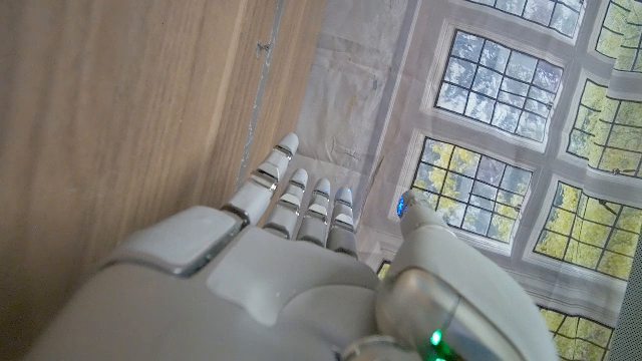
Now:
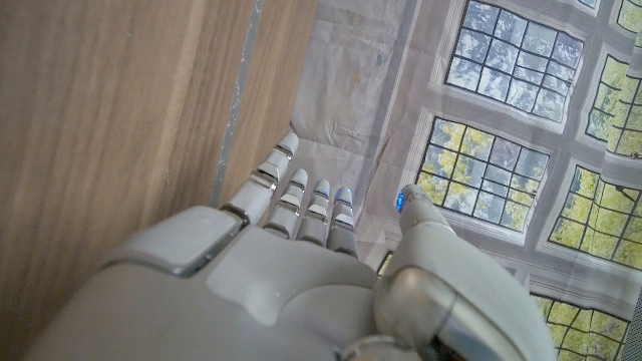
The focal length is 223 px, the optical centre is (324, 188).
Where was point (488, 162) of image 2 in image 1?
[474, 179]
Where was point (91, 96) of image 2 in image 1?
[158, 164]
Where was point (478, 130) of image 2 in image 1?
[466, 149]
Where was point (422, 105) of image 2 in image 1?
[414, 127]
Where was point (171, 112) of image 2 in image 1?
[202, 160]
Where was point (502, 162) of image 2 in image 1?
[488, 179]
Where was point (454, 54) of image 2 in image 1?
[443, 80]
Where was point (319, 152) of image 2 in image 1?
[319, 169]
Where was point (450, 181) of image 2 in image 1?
[440, 195]
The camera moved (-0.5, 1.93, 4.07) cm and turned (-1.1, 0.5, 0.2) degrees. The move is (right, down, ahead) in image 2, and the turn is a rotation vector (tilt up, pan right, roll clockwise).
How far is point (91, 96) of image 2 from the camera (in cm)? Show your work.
Same point in image 1: (158, 164)
Lens distortion: small, but non-square pixels can throw off triangulation
Depth by eye ≈ 9.1 cm
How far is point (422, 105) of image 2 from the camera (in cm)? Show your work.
Same point in image 1: (414, 127)
Lens distortion: small, but non-square pixels can throw off triangulation
Depth by eye ≈ 45.6 cm
